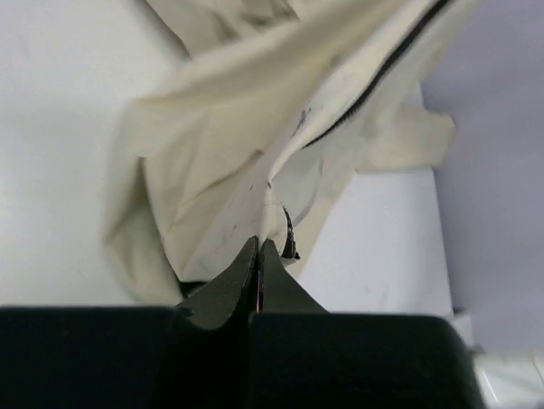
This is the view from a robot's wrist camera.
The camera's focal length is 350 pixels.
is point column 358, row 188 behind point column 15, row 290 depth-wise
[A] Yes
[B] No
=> [A]
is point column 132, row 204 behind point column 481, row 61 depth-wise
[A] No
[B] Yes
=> [A]
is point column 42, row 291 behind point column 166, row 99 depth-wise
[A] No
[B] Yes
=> [A]
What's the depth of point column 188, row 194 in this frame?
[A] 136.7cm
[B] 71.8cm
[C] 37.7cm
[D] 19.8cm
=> [C]
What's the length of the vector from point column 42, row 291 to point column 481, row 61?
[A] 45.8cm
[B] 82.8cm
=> [B]
